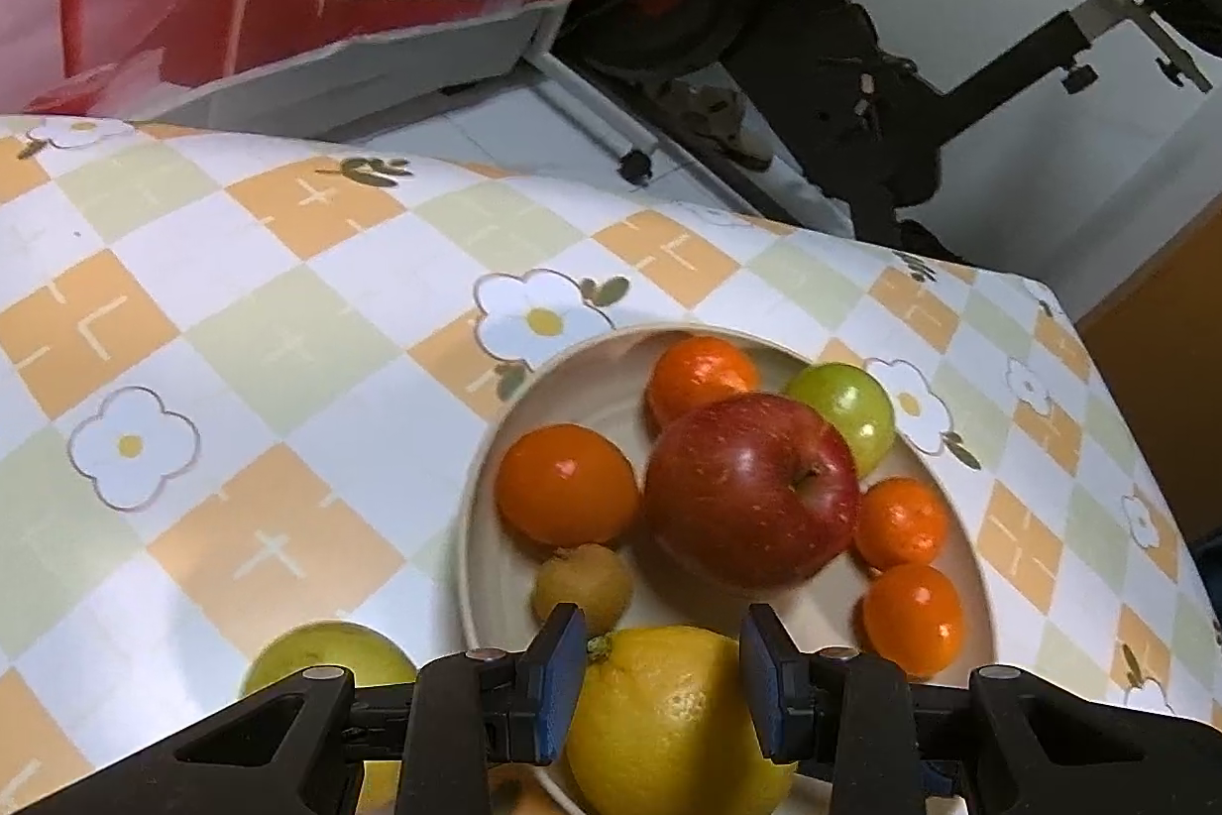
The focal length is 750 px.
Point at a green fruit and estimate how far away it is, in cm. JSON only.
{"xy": [841, 393], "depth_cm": 25.8}
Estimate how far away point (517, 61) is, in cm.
115.5
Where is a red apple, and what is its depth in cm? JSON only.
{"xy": [753, 496], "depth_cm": 19.9}
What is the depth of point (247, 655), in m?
0.174
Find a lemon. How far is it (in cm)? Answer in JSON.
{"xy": [660, 751], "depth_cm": 15.2}
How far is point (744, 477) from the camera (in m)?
0.199
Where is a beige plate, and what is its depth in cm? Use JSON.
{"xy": [594, 384], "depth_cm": 24.9}
